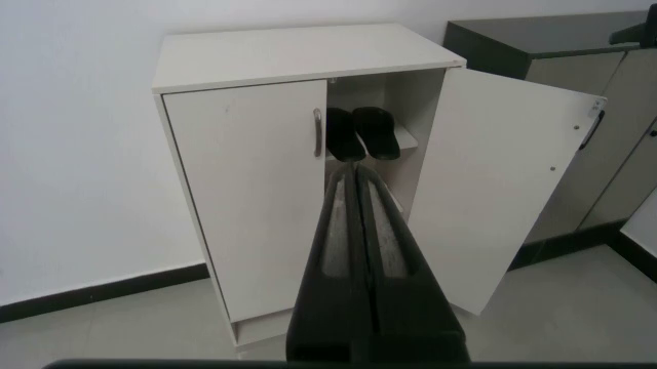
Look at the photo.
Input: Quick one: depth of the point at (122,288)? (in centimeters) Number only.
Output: 108.8
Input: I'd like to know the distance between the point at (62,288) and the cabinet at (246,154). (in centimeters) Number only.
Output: 89.5
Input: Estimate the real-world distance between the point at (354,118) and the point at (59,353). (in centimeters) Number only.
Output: 106.2
